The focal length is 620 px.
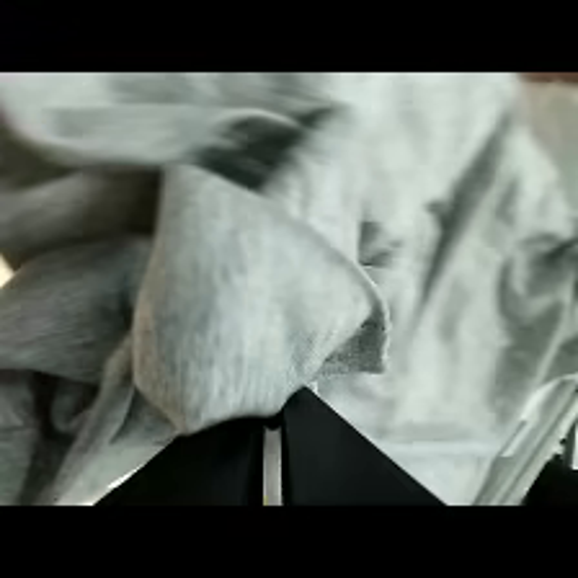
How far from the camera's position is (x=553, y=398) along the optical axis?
739 mm

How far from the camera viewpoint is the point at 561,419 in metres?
0.722

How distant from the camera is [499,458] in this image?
629 mm

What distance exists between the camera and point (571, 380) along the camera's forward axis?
77.5cm

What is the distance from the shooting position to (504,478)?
2.081ft

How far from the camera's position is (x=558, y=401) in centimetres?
74.2

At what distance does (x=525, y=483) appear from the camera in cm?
63.9

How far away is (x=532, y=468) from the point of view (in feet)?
2.153

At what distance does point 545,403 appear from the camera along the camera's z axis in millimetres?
704
